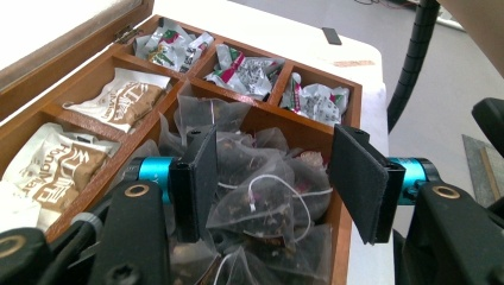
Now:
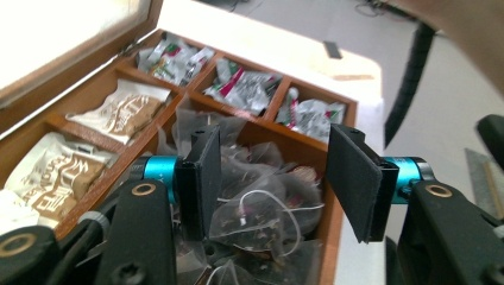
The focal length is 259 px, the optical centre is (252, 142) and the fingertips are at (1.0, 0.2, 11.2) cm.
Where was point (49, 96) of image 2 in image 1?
[43, 85]
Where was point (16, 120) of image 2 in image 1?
[10, 110]
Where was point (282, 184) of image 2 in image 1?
[291, 169]
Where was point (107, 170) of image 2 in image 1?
[109, 159]
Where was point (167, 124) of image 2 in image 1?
[168, 111]
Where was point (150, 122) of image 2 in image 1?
[151, 110]
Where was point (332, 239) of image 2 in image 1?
[343, 222]
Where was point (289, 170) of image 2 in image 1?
[295, 155]
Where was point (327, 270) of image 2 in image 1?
[340, 253]
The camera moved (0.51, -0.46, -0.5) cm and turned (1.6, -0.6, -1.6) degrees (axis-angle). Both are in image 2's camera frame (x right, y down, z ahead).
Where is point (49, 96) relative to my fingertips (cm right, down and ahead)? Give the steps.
Match in image 1: (43, 85)
Lens distortion: small
Corrected for the turn = (43, 85) rotated by (-1.6, 0.6, 1.6) degrees = (50, 87)
Parallax in y = 87 − 96 = -9 px, too small to triangulate
Estimated depth ≈ 16.1 cm
Right of the camera ≈ -12.8 cm
Down from the camera ≈ -2.9 cm
From the fingertips = (right, down, depth) − fingertips = (-12.8, -2.9, 16.1) − (1.0, 0.2, 11.2) = (-13.8, -3.1, 4.9) cm
Is that point where the fingertips would close? no
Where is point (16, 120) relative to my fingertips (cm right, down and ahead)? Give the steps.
Match in image 1: (10, 110)
Lens distortion: small
Corrected for the turn = (10, 110) rotated by (-1.6, 0.6, 1.6) degrees = (17, 111)
Parallax in y = 111 − 120 = -9 px, too small to triangulate
Estimated depth ≈ 14.7 cm
Right of the camera ≈ -13.6 cm
Down from the camera ≈ -1.3 cm
From the fingertips = (right, down, depth) − fingertips = (-13.6, -1.3, 14.7) − (1.0, 0.2, 11.2) = (-14.6, -1.5, 3.5) cm
Is that point where the fingertips would close? no
